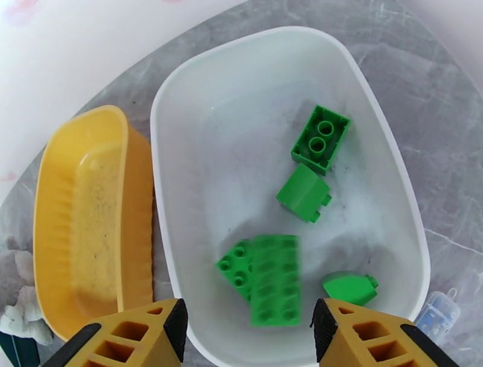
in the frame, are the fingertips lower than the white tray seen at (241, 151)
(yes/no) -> Yes
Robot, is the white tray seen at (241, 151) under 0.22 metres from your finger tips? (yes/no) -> Yes
